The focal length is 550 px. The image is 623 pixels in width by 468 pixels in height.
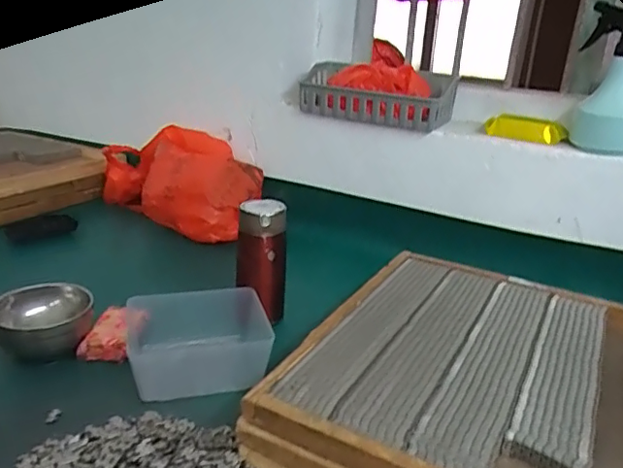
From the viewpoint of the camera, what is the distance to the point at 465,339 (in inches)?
23.08

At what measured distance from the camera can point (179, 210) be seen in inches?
39.42

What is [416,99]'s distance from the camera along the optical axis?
88.7 cm

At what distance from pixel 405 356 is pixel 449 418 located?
0.308 ft

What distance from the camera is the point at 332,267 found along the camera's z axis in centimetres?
110.6

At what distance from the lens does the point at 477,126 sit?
98.4 cm

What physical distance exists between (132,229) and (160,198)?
86 mm

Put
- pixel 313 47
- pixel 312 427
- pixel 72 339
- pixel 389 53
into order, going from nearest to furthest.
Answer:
pixel 312 427 < pixel 72 339 < pixel 313 47 < pixel 389 53

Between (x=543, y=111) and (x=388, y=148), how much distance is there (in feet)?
0.925

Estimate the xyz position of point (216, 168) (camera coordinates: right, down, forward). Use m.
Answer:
(-0.173, -0.120, 1.010)

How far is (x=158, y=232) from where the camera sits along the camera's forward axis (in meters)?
1.026

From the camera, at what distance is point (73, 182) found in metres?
1.163

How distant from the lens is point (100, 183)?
3.922 feet

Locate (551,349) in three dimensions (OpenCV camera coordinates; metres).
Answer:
(0.252, 0.120, 0.577)

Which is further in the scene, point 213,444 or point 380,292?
point 380,292

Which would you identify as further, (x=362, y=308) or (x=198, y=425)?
(x=362, y=308)

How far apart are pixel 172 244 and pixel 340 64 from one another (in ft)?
1.518

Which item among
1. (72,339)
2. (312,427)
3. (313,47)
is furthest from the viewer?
(313,47)

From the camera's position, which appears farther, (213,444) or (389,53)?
(389,53)

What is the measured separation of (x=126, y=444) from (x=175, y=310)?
0.206 m

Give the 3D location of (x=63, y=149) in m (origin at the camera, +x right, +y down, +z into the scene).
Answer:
(-0.612, -0.210, 1.360)

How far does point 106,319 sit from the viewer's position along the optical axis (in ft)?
2.254

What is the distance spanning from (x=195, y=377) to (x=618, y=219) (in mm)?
640
